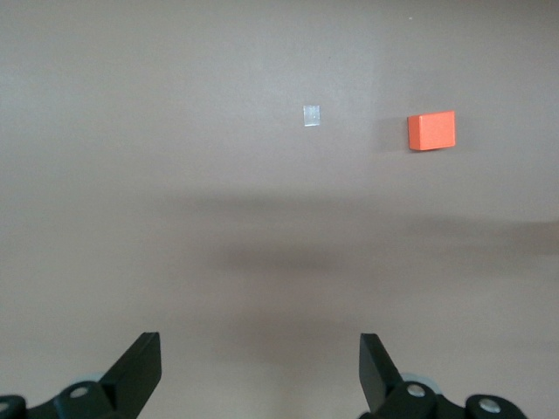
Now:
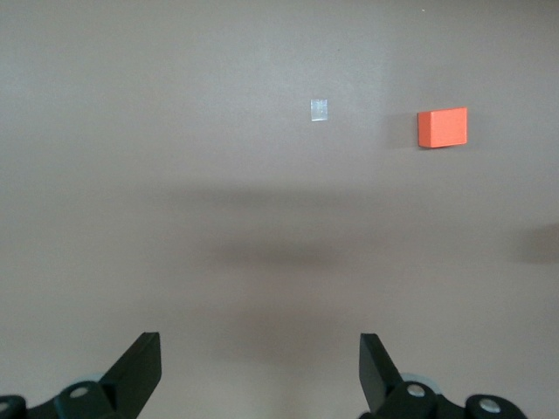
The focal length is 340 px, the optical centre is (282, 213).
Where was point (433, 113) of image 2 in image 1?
[422, 117]
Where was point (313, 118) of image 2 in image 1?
[306, 123]
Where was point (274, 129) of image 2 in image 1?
[269, 135]
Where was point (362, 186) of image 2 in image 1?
[355, 189]
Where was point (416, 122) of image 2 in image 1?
[406, 126]
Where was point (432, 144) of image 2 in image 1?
[422, 147]
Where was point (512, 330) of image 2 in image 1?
[506, 329]
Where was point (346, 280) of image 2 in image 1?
[341, 281]
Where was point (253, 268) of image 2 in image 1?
[250, 270]
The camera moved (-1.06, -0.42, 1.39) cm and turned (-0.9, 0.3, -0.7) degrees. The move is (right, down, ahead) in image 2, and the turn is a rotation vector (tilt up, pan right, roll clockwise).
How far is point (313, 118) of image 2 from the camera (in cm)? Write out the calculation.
Same point in image 1: (306, 123)
Lens distortion: small
Corrected for the turn = (306, 123) rotated by (0.9, -0.3, 0.7) degrees = (305, 118)
Shift in x = 305 - 313 = -8 px, too small to triangulate
Estimated depth ≈ 50.5 cm
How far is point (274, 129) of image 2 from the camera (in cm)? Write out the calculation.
Same point in image 1: (269, 135)
Lens distortion: small
Corrected for the turn = (269, 135) rotated by (0.9, -0.3, 0.7) degrees = (268, 129)
Shift in x = 268 - 274 = -6 px, too small to triangulate
Estimated depth ≈ 51.0 cm
